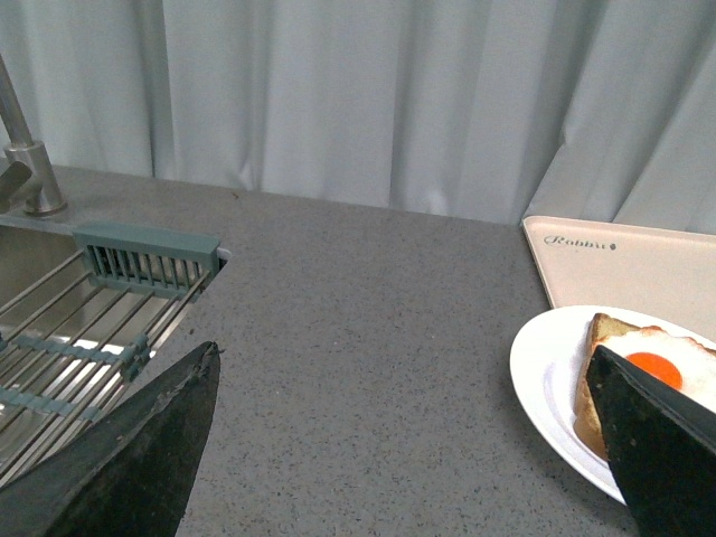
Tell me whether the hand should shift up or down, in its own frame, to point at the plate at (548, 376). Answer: down
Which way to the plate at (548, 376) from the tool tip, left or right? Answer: right
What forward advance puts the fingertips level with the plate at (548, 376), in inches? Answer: 8.6
